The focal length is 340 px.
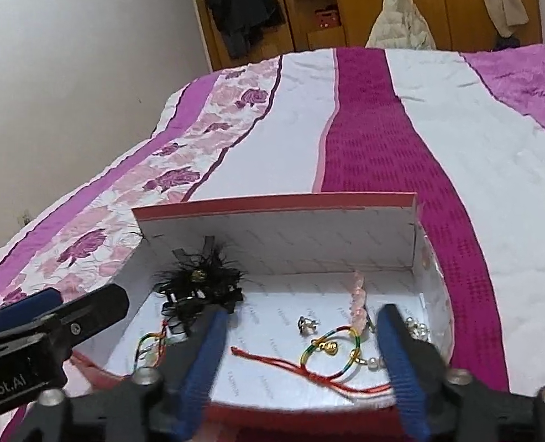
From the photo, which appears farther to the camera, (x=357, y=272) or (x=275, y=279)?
(x=275, y=279)

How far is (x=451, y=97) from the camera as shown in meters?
0.79

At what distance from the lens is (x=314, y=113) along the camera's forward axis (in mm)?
850

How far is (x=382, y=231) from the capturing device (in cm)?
27.3

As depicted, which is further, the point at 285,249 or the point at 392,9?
the point at 392,9

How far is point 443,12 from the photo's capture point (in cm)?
188.9

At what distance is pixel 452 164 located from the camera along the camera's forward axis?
445mm

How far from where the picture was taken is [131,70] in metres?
2.13

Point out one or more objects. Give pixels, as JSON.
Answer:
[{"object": "red cord", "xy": [298, 369]}]

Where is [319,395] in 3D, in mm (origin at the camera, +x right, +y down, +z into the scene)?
(30, 119, 207)

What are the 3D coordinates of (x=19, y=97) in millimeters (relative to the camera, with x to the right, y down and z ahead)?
(-1346, -645, 1331)

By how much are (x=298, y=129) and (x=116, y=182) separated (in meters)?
0.43

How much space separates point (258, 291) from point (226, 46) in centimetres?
317.1

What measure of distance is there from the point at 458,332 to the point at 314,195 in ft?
0.52

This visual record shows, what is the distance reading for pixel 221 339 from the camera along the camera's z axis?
0.11m

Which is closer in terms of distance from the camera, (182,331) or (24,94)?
(182,331)

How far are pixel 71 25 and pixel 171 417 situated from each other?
232.2 centimetres

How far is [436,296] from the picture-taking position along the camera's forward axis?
0.22 meters
